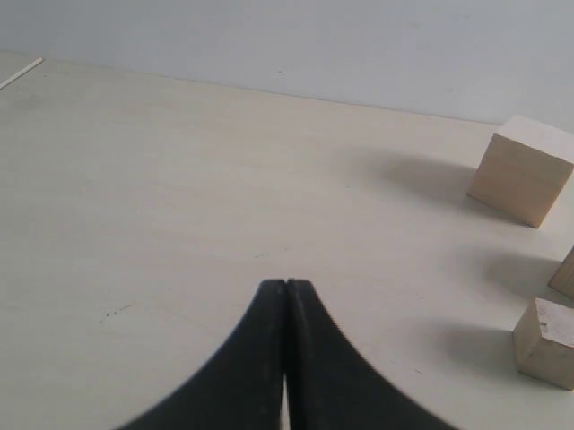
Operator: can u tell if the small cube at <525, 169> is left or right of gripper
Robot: right
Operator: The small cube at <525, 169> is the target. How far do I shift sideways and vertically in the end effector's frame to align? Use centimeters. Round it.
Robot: right: 24 centimeters and down: 6 centimeters
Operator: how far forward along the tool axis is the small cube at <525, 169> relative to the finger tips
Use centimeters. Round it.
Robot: around 32 centimeters
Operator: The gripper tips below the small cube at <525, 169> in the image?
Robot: yes
